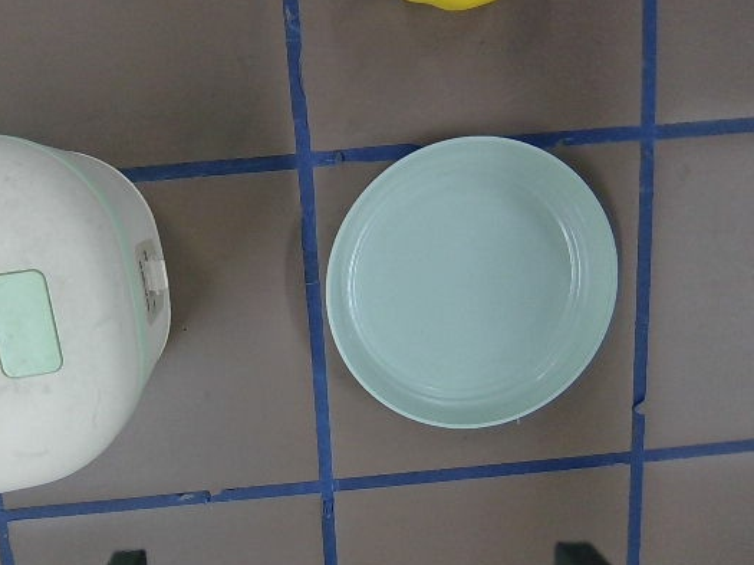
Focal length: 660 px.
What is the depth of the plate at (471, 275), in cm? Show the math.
True span ≈ 20.1 cm
Edges: (471, 137), (471, 427)
Span in the image = 427 − 137 = 290 px
Depth = focal length × true span ÷ span in the image = 660 × 20.1 ÷ 290 = 45.7 cm
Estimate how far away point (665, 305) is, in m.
0.48
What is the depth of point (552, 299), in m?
0.47
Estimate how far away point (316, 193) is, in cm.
45.7
